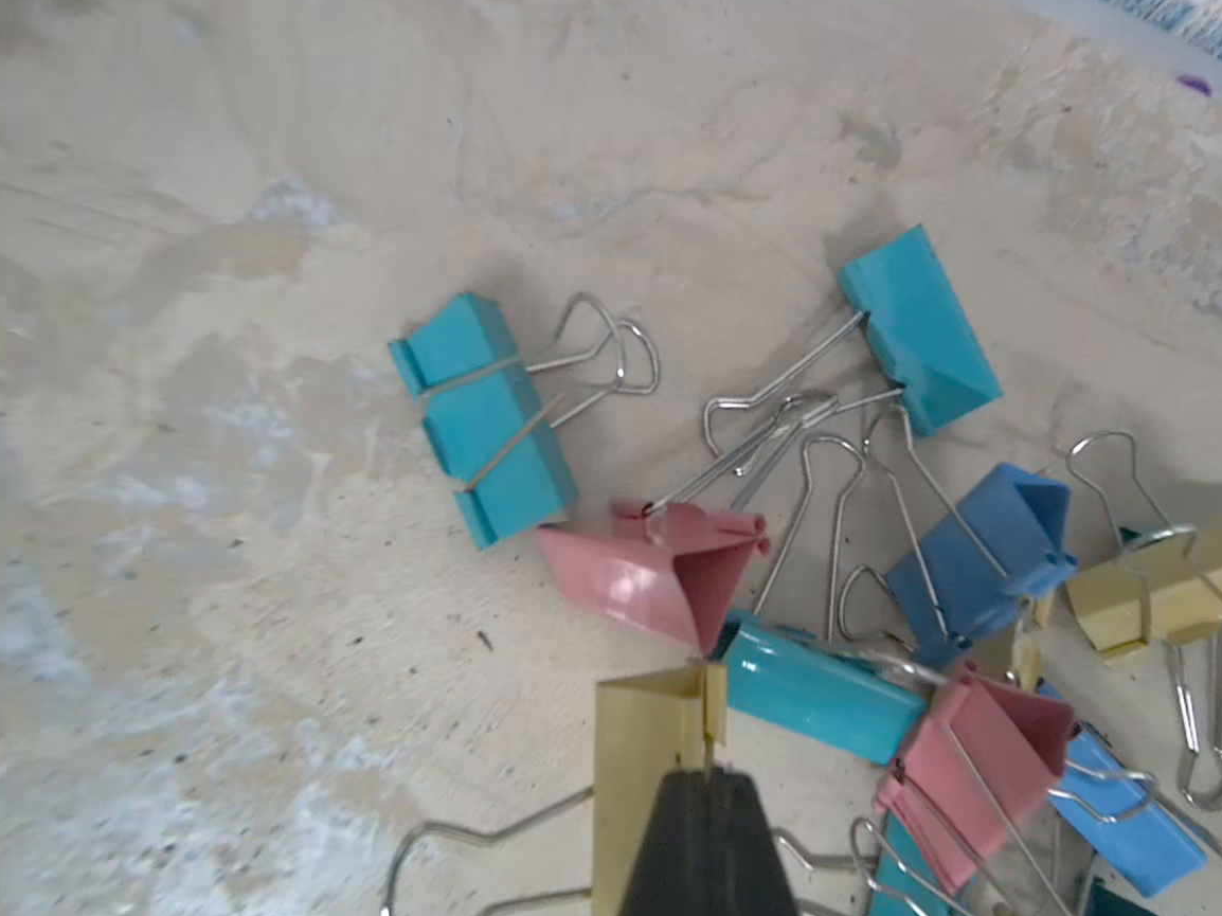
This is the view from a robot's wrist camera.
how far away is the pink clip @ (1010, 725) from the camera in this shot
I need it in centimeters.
The pink clip @ (1010, 725) sits about 15 cm away.

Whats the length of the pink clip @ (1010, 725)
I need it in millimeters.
Probably 46 mm.

